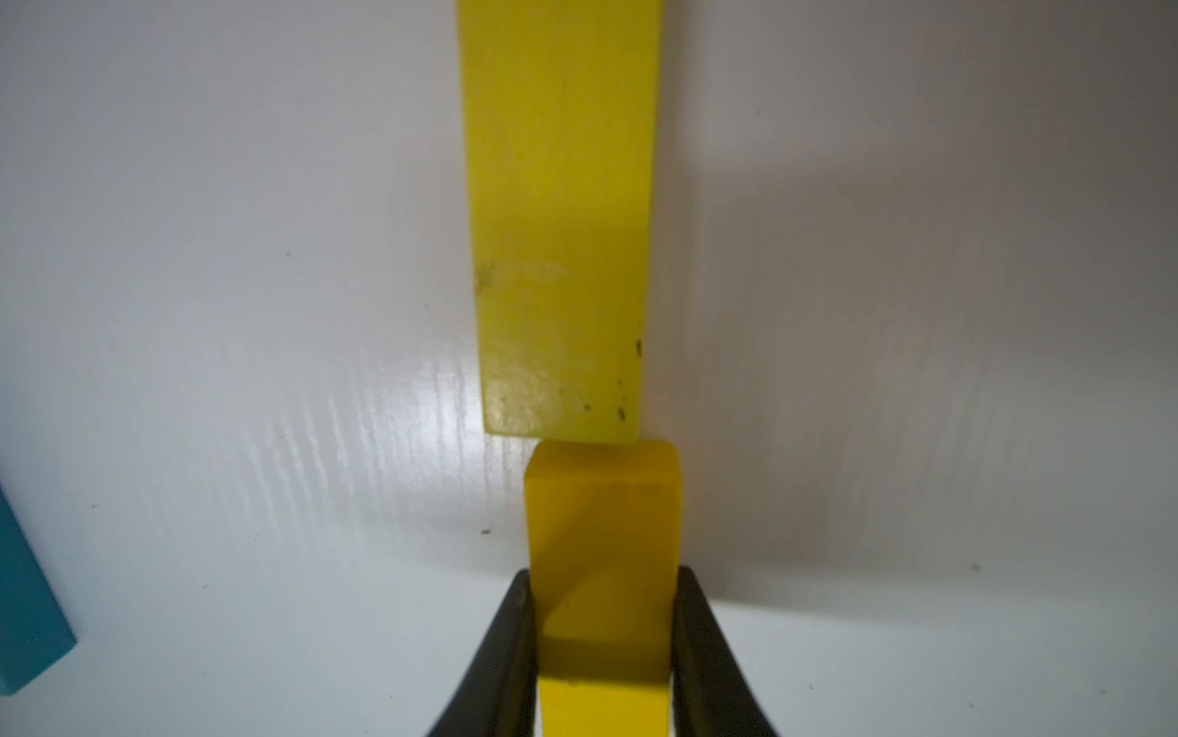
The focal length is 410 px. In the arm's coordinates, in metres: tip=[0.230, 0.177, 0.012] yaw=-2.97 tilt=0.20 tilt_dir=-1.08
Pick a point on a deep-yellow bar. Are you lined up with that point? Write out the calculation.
Deep-yellow bar: pixel (602, 510)
Where the gripper would land: (601, 596)
Offset right in the picture ≈ 0.001 m
Offset up in the picture ≈ 0.028 m
Picture right, in the arm's axes = (cos(yaw), sin(yaw)) = (cos(-2.97), sin(-2.97)) = (-0.985, -0.171)
Picture up, in the arm's axes = (-sin(yaw), cos(yaw)) = (0.171, -0.985)
Move = offset right · picture right + offset up · picture up = 0.001 · (-0.985, -0.171) + 0.028 · (0.171, -0.985) = (0.004, -0.028) m
New position = tip + move = (0.230, 0.177) + (0.004, -0.028) = (0.234, 0.149) m
Length of the move = √(0.004² + (-0.028)²) = 0.028 m
Lined up (within 0.02 m)? 0.028 ≥ 0.02, so no
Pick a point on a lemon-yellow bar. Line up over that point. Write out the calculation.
Lemon-yellow bar: pixel (561, 223)
Where the gripper would land: (601, 596)
Offset right in the picture ≈ -0.006 m
Offset up in the picture ≈ 0.076 m
Picture right, in the arm's axes = (cos(yaw), sin(yaw)) = (cos(-2.97), sin(-2.97)) = (-0.985, -0.171)
Picture up, in the arm's axes = (-sin(yaw), cos(yaw)) = (0.171, -0.985)
Move = offset right · picture right + offset up · picture up = -0.006 · (-0.985, -0.171) + 0.076 · (0.171, -0.985) = (0.019, -0.074) m
New position = tip + move = (0.230, 0.177) + (0.019, -0.074) = (0.249, 0.103) m
Length of the move = √(0.019² + (-0.074)²) = 0.076 m
Already lined up (within 0.02 m)? 0.076 ≥ 0.02, so no
